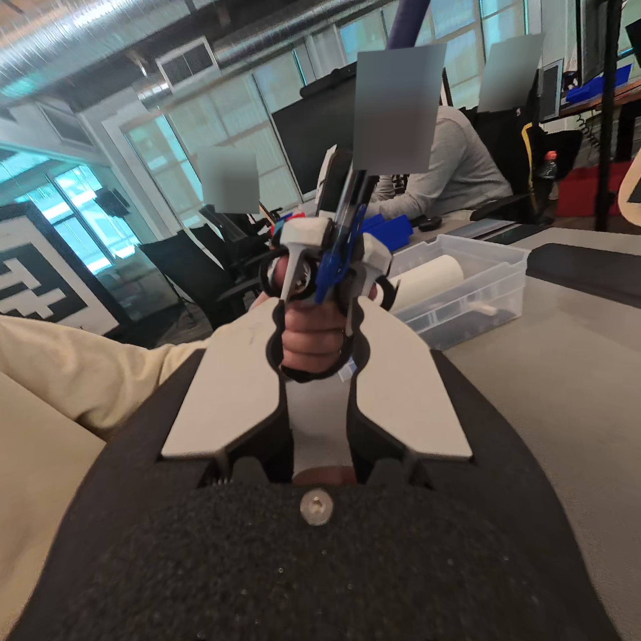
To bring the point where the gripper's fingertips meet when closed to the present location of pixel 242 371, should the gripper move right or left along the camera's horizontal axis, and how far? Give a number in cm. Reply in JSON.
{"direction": "left", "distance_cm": 2.3}

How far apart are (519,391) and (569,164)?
304.1 centimetres

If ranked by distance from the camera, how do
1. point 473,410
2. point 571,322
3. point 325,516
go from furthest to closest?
point 571,322 → point 473,410 → point 325,516

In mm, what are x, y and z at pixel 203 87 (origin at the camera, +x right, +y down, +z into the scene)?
(-1817, -3610, 4175)

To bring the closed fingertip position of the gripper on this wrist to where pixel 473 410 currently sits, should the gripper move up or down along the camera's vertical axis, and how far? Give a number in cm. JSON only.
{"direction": "down", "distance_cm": 3.4}

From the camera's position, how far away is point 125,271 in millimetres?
4238

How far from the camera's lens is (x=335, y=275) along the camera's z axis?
0.140 metres

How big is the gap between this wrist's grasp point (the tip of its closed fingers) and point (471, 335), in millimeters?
344

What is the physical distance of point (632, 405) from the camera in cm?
24.8

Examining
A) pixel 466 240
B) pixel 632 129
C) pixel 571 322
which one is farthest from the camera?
pixel 632 129

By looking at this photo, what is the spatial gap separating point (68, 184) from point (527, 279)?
5597mm

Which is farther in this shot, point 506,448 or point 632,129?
point 632,129

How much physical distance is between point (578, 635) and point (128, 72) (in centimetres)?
553.3

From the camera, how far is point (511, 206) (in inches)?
43.04

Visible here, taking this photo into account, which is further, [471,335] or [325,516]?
[471,335]

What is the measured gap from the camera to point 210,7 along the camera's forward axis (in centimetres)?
332.6

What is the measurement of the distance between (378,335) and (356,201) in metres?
0.063

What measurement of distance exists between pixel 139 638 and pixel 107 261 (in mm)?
5420

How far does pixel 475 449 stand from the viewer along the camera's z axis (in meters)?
0.063

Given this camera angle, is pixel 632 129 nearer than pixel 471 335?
No

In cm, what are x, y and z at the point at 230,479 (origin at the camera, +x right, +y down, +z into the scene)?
(-2.2, 3.9, 6.5)

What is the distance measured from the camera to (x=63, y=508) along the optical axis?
0.316m

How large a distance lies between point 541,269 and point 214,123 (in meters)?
5.430

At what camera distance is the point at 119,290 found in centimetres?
409.2

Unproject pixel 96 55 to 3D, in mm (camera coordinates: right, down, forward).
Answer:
(-2088, -2471, 2505)

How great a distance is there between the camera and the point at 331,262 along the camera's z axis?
0.134 m

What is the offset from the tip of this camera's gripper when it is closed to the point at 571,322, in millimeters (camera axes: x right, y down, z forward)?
(333, 13, 213)
